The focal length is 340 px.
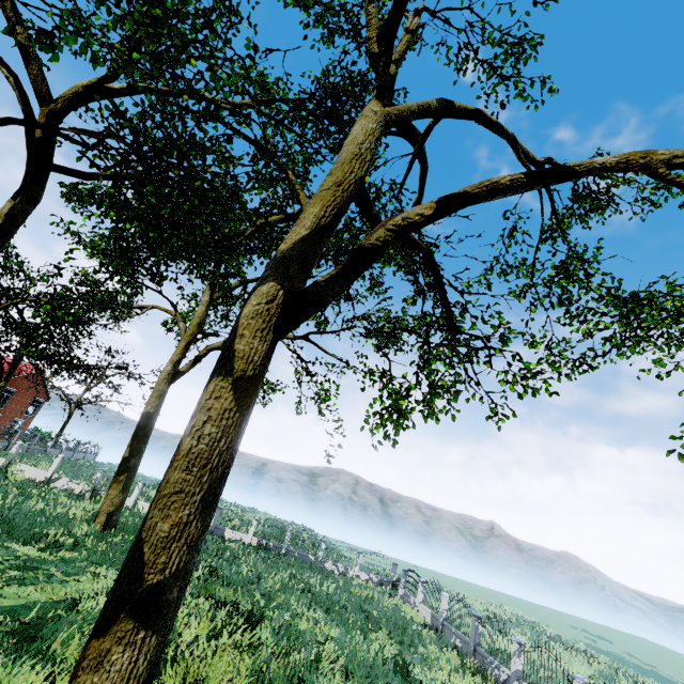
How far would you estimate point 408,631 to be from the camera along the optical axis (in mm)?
18031

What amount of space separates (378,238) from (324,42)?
12797mm

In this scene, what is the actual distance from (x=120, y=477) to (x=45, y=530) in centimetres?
395

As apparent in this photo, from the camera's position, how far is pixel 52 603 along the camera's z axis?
34.8 ft

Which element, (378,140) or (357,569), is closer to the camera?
(378,140)

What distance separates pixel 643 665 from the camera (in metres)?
35.8

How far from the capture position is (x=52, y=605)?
34.4 feet

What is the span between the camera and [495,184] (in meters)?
5.77

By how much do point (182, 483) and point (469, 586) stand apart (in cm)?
6771

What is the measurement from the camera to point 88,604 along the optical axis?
10.8 metres

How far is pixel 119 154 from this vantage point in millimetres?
9164

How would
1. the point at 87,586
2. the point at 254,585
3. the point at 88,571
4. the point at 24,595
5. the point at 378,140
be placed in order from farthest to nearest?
the point at 254,585, the point at 88,571, the point at 87,586, the point at 24,595, the point at 378,140

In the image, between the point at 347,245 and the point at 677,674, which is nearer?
the point at 347,245

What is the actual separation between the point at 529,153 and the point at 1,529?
26200mm

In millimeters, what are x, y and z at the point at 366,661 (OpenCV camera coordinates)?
(927, 12294, 13180)

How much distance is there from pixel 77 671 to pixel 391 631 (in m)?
19.0

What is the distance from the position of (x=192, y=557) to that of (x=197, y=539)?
240mm

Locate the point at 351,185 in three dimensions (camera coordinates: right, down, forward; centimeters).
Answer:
(16, -282, 616)

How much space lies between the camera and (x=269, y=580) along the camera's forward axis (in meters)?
18.4

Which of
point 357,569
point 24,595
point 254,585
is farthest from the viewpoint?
point 357,569

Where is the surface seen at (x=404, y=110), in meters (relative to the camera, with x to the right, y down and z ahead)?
(1.42, -5.27, 7.79)

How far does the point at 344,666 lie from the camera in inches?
496

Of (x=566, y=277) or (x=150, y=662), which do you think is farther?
(x=566, y=277)
